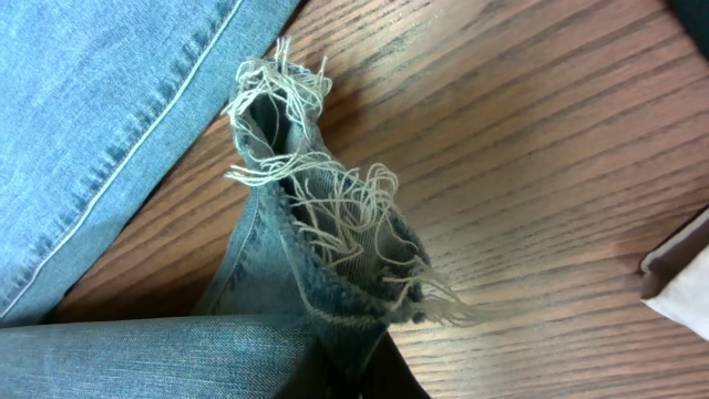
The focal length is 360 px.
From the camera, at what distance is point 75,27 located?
0.174m

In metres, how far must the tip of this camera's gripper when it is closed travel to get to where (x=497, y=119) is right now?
0.106

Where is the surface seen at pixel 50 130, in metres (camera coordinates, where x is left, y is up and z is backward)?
(0.167, 0.038, -0.198)

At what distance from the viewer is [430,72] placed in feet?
0.489

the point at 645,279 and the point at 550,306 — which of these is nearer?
the point at 645,279

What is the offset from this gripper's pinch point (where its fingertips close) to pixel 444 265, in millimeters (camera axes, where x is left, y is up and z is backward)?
(-46, 2, -82)

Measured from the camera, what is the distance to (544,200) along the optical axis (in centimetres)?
15.6

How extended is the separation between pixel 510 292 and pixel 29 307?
317 mm

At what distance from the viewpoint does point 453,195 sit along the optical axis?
164 mm

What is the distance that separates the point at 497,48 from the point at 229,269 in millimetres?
171

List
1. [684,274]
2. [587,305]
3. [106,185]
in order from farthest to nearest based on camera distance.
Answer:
[106,185] → [587,305] → [684,274]

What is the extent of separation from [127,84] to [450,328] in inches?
8.13

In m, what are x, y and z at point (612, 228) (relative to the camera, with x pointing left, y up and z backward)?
(-0.113, -0.013, -0.154)

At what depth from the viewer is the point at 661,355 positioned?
168 mm

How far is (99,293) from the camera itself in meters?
0.236

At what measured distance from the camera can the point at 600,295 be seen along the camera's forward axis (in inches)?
6.49

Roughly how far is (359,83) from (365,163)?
36mm

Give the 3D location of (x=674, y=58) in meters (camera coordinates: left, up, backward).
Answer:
(-0.118, 0.051, -0.130)

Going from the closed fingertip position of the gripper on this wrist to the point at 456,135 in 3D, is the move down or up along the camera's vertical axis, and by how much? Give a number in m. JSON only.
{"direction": "up", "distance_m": 0.062}

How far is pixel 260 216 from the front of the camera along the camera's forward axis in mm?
186

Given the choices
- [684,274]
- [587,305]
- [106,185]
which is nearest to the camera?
[684,274]

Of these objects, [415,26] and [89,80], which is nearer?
[415,26]

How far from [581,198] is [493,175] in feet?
0.124

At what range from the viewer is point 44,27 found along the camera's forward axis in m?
0.178

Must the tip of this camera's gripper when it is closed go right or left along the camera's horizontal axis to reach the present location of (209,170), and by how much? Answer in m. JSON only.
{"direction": "left", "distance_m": 0.073}

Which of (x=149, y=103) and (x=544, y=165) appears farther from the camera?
(x=149, y=103)

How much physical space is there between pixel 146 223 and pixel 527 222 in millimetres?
203
